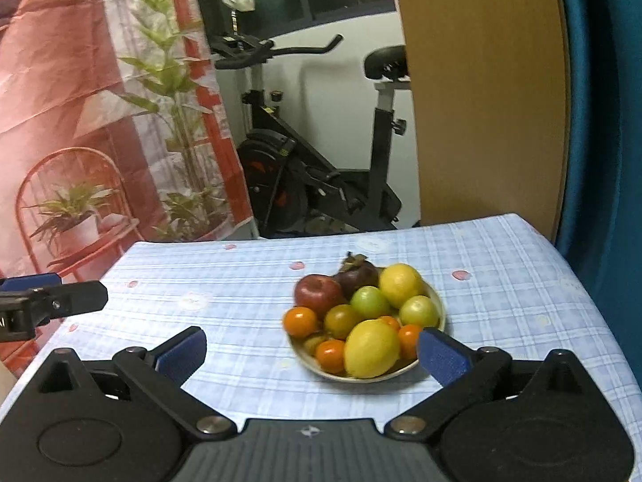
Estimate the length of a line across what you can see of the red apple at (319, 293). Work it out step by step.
Physical span ≈ 5.2 cm
Opposite edges: (301, 306), (336, 282)
Span in pixels = √((336 − 301)² + (306 − 282)²) = 42 px
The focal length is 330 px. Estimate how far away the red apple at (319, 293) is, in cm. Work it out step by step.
Distance from the camera = focal length × physical span ÷ span in pixels = 330 × 5.2 ÷ 42 = 40.9 cm
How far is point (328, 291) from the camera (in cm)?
39.5
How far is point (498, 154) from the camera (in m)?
0.528
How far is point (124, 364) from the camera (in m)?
0.074
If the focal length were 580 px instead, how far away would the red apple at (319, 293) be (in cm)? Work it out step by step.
Distance from the camera = focal length × physical span ÷ span in pixels = 580 × 5.2 ÷ 42 = 71.8 cm
